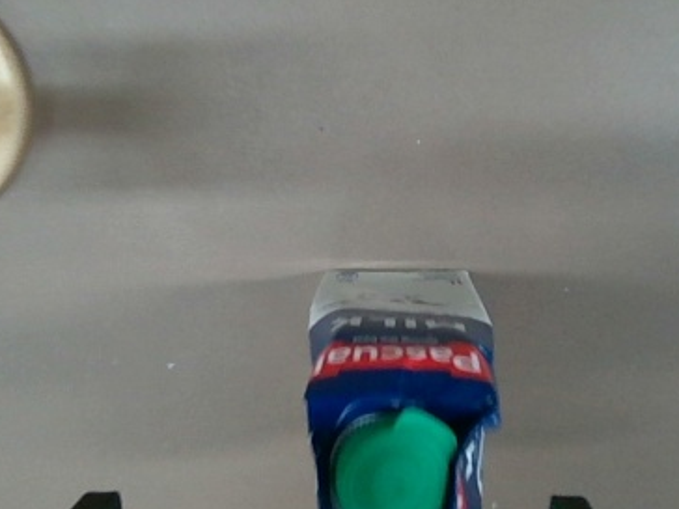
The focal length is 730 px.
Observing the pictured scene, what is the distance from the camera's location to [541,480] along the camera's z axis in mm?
393

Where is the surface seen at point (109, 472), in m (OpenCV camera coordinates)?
(-0.127, 0.121, 0.404)

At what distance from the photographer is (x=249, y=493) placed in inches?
15.83

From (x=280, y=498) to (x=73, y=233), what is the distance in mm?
181

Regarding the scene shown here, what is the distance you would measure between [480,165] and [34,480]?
29.7 centimetres

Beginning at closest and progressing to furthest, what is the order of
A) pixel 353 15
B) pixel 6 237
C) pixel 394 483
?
pixel 394 483 < pixel 353 15 < pixel 6 237

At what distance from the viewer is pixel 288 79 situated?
36.2cm

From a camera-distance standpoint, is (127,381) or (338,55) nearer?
(338,55)

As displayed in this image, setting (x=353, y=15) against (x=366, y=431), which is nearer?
(x=366, y=431)

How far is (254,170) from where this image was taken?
370mm

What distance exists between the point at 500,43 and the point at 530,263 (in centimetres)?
11.2

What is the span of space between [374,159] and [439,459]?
0.672 feet

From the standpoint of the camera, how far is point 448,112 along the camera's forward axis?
0.361 meters

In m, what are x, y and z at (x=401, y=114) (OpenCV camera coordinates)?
(0.032, -0.070, 0.362)

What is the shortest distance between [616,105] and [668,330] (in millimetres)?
123

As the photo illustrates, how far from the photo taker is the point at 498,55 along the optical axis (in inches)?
13.95

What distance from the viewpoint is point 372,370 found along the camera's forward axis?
0.687 feet

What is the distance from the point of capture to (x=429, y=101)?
0.360 meters

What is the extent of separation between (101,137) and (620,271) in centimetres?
27.5

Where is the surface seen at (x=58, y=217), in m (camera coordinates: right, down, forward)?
(-0.144, -0.019, 0.379)

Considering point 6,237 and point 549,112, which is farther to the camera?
point 6,237

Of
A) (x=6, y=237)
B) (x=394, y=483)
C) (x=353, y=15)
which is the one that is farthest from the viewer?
(x=6, y=237)

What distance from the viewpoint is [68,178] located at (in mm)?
375
